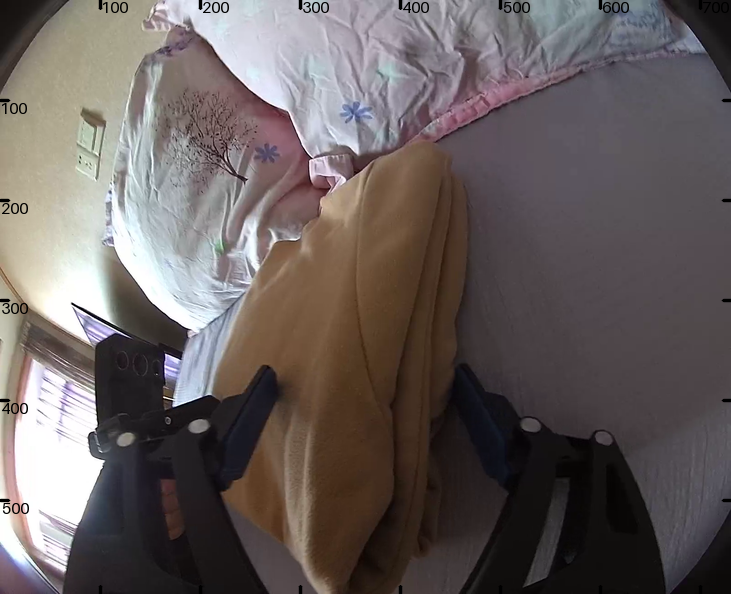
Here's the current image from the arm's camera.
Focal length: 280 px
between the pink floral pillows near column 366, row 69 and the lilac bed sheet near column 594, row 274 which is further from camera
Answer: pink floral pillows
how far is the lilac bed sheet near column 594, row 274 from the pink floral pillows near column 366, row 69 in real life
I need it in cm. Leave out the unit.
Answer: 19.8
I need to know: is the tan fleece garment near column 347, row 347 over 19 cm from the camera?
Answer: no
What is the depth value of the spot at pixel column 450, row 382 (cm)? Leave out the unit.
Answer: 11.4
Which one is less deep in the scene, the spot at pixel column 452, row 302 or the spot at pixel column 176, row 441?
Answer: spot at pixel column 176, row 441
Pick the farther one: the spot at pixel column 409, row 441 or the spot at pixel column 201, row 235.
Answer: spot at pixel column 201, row 235
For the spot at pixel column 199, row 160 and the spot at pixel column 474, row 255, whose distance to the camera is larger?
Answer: spot at pixel column 199, row 160
